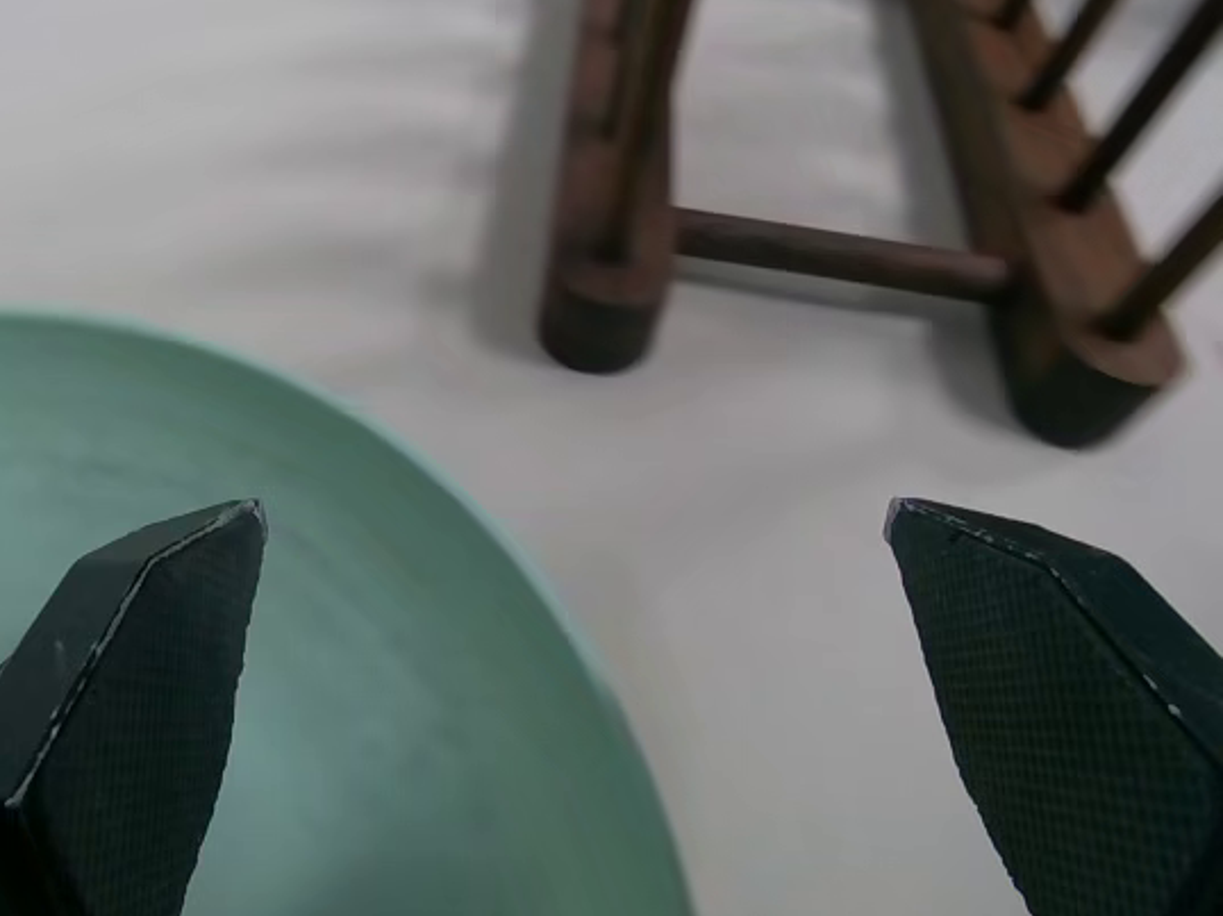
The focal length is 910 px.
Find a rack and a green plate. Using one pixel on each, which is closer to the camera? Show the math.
Rack: pixel (817, 260), depth ~ 18.8 cm
Green plate: pixel (408, 653), depth ~ 12.8 cm
Compare the depths: 12.8 < 18.8
Closer to the camera: green plate
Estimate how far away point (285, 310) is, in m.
0.169
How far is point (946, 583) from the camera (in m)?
0.090
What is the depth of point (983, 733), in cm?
8.4
